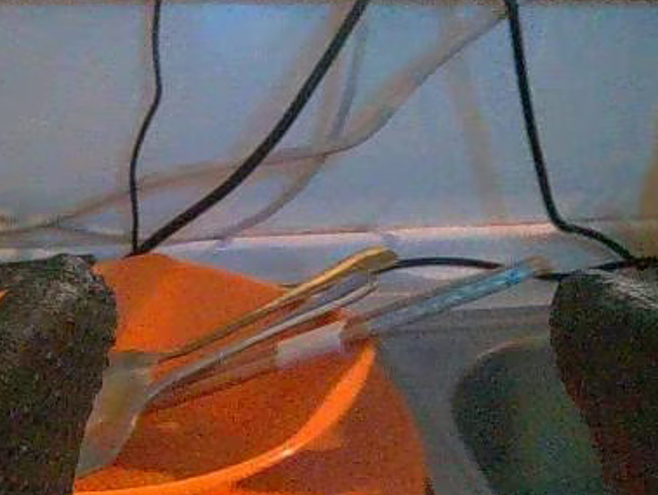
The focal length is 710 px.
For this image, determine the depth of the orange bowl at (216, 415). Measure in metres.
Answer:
0.295 m
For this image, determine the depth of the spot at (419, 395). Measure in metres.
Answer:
0.380 m
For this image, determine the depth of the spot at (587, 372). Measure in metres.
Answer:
0.096 m
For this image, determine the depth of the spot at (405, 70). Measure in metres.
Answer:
0.453 m
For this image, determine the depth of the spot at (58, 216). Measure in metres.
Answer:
0.435 m
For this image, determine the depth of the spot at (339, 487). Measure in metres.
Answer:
0.290 m
